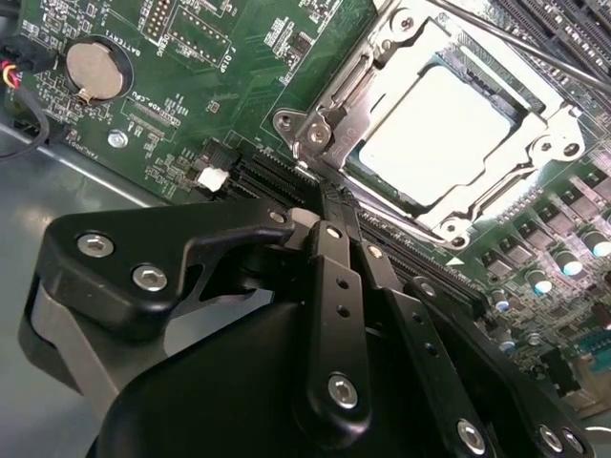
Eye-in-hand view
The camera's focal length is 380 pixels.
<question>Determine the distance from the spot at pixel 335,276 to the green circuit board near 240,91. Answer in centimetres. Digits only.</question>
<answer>8.3</answer>
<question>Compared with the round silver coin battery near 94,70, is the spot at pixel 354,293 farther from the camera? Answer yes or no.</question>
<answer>No</answer>
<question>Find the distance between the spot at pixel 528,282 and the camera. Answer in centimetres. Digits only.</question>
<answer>18.1</answer>
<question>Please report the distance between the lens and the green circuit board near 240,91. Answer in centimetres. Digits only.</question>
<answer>13.9</answer>
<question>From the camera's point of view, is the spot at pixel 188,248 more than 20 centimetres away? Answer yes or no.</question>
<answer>No</answer>
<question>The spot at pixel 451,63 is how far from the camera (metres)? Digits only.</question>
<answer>0.124</answer>
